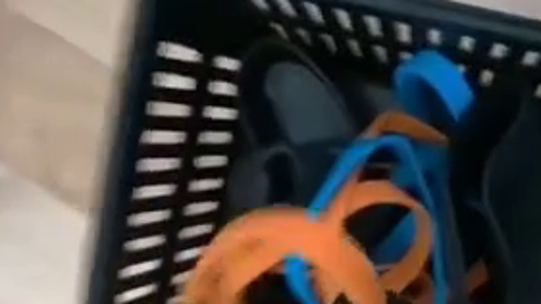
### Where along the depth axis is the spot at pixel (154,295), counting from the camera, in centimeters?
16.7

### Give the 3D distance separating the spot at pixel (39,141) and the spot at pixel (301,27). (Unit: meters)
0.103

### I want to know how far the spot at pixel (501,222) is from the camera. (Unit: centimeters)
14.8

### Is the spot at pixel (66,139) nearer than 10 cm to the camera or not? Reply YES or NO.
NO

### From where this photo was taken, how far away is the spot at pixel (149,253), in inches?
6.4

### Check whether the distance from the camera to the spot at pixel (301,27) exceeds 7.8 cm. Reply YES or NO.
YES

